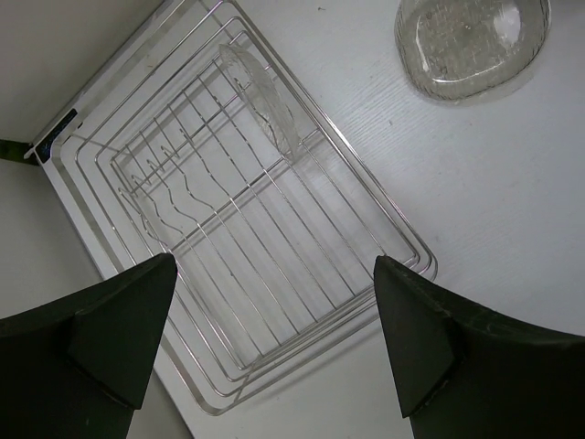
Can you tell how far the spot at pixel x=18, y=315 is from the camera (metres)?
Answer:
0.080
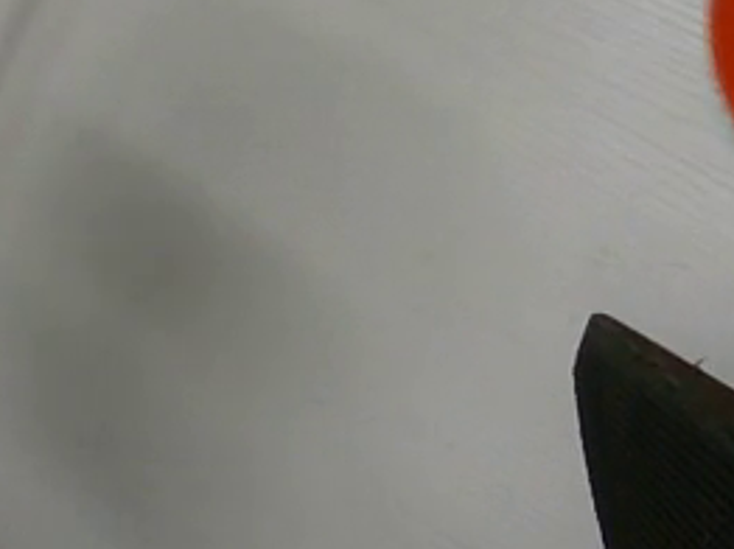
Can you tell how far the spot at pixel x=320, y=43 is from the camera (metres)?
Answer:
0.493
